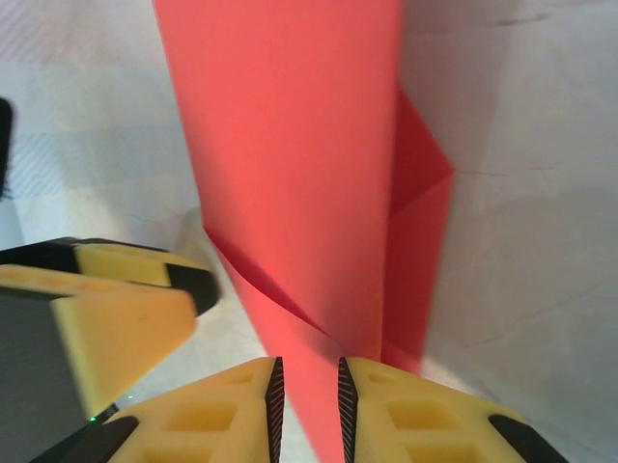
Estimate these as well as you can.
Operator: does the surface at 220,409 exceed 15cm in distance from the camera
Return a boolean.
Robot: false
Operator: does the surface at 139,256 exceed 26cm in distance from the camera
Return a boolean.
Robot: false
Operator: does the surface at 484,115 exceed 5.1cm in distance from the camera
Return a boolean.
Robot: true
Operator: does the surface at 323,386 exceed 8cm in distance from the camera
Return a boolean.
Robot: true
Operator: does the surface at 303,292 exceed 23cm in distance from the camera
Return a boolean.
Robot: false
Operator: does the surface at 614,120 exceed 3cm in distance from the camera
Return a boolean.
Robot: true
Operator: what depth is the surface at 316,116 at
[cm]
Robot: 9.6
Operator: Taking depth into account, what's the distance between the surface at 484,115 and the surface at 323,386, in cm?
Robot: 9.5
